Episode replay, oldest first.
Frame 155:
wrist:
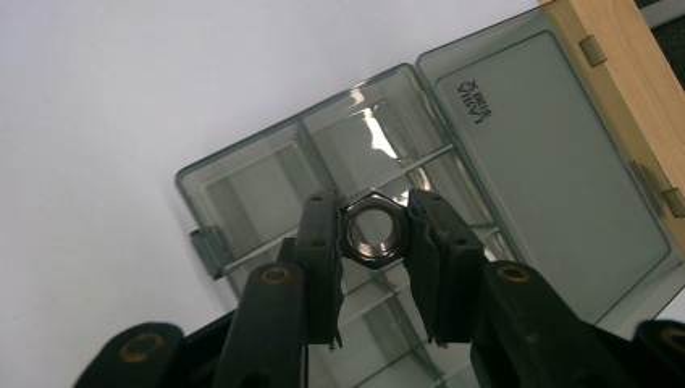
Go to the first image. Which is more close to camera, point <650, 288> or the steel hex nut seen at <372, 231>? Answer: the steel hex nut seen at <372, 231>
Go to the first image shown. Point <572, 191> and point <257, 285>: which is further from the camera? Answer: point <572, 191>
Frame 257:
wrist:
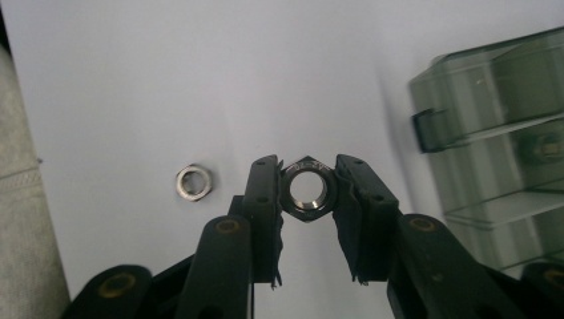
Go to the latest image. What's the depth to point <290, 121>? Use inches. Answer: 7.6 inches
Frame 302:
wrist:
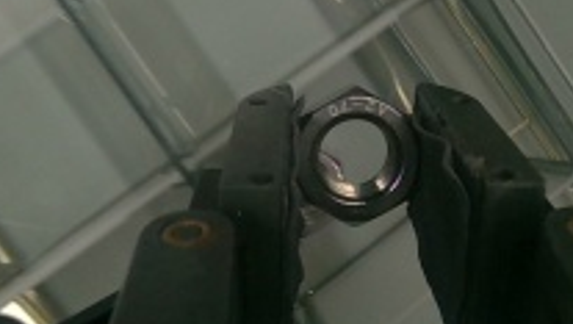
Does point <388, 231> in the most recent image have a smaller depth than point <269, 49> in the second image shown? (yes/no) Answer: yes
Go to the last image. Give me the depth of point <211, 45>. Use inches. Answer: 5.9 inches
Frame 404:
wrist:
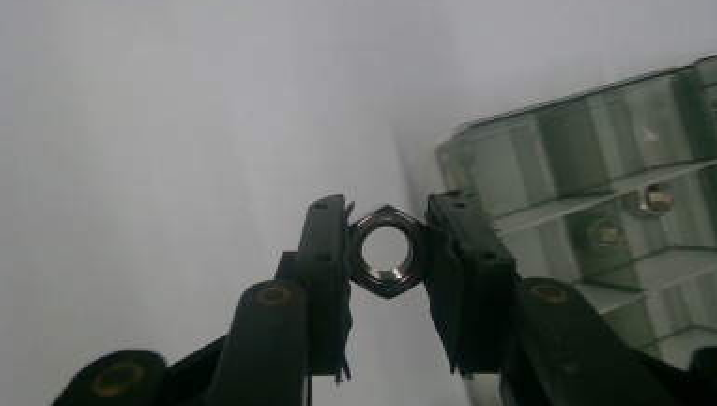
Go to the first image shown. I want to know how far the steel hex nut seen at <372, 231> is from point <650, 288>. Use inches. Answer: 7.8 inches
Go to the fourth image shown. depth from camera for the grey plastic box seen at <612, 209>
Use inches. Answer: 8.4 inches
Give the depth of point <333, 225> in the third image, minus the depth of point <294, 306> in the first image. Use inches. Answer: 4.0 inches
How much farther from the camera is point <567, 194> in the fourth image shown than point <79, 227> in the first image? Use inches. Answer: 1.5 inches
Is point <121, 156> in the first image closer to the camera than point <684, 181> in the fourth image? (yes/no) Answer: yes
